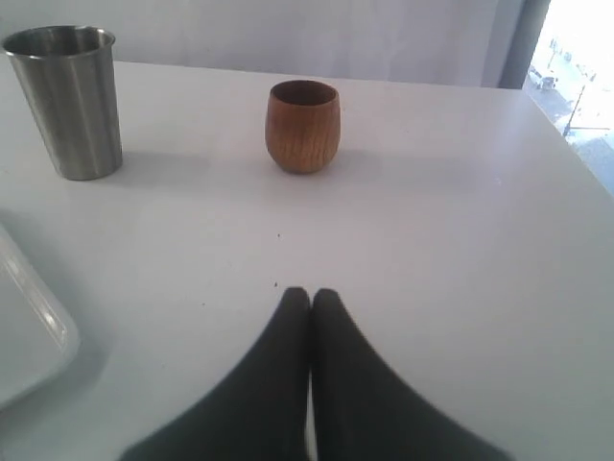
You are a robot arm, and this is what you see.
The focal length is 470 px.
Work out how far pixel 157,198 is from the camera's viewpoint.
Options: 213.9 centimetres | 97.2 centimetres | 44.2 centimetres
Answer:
44.2 centimetres
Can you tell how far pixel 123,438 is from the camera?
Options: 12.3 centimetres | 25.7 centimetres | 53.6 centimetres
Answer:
25.7 centimetres
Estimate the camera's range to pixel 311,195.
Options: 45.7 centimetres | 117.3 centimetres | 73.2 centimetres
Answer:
45.7 centimetres
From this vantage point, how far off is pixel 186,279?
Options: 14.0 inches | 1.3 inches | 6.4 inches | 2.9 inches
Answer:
14.0 inches
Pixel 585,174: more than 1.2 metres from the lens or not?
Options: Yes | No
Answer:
No
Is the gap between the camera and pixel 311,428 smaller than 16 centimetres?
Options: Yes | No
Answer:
No
